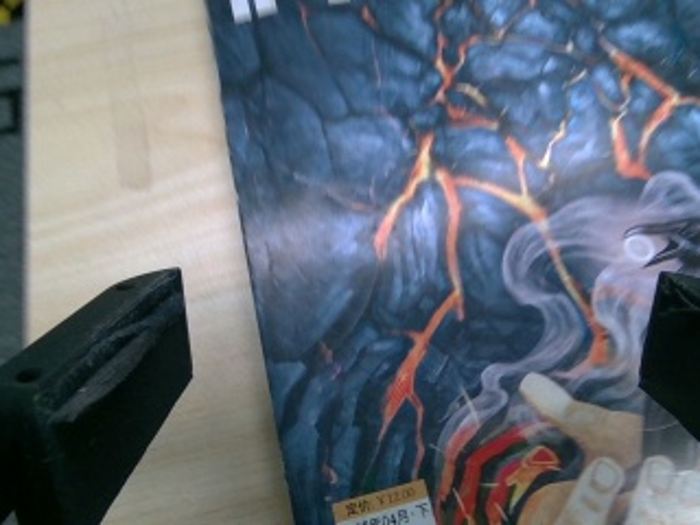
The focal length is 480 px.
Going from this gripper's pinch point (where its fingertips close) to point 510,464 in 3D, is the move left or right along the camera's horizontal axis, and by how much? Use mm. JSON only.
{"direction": "right", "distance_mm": 20}

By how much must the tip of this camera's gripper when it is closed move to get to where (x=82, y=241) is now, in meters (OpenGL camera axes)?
(-0.088, 0.013, -0.020)

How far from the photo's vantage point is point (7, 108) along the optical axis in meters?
0.98

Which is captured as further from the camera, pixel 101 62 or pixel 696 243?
pixel 101 62

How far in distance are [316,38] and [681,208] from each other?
119 mm

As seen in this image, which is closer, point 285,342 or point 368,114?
point 285,342

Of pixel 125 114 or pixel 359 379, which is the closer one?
pixel 359 379

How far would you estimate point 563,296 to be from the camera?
0.10 metres

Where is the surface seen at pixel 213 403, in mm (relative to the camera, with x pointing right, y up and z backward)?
(-32, -33, -113)

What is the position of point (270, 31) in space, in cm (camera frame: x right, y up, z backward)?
(-2.6, 7.5, -15.5)

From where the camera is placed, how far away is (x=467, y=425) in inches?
4.08

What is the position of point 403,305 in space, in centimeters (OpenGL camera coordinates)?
(1.2, -0.9, -10.4)

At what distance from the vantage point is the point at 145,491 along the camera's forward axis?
0.348ft

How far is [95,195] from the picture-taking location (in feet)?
0.46

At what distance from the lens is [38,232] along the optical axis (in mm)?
135

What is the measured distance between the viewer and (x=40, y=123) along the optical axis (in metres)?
0.15

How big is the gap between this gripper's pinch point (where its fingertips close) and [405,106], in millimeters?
52

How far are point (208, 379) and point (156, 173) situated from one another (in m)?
0.06

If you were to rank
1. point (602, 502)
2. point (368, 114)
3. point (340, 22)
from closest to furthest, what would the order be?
point (602, 502)
point (368, 114)
point (340, 22)

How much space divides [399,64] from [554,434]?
0.10 meters

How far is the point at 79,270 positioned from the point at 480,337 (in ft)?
0.34

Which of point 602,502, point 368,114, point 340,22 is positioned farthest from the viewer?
point 340,22

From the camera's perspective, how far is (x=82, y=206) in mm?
137

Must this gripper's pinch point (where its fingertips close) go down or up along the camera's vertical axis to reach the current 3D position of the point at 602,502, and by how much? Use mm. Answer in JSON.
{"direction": "down", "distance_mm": 43}

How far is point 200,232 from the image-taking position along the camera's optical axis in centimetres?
13.2

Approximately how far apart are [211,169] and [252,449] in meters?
0.08
